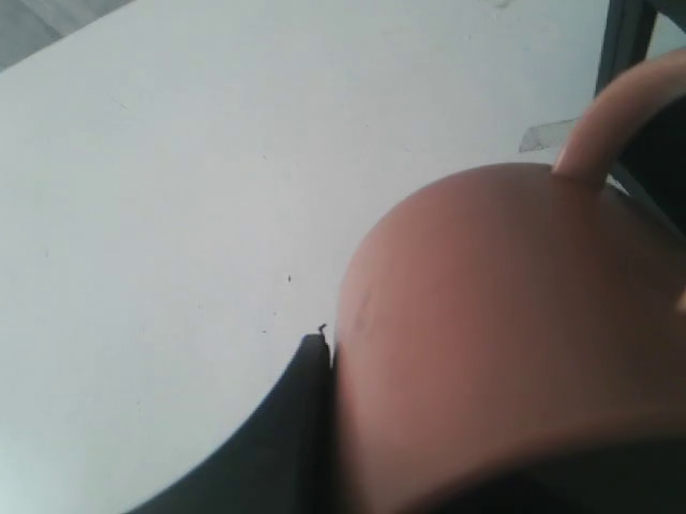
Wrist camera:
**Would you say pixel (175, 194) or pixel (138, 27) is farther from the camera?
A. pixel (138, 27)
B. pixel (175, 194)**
A

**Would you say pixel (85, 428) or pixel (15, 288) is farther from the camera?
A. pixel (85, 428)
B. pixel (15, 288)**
B

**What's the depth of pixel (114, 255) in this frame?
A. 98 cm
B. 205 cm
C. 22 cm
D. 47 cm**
D

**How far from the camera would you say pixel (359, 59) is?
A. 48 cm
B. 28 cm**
A

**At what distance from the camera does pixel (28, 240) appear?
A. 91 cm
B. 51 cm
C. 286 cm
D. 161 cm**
B

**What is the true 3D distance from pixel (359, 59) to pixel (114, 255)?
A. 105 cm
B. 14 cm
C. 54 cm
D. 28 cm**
D

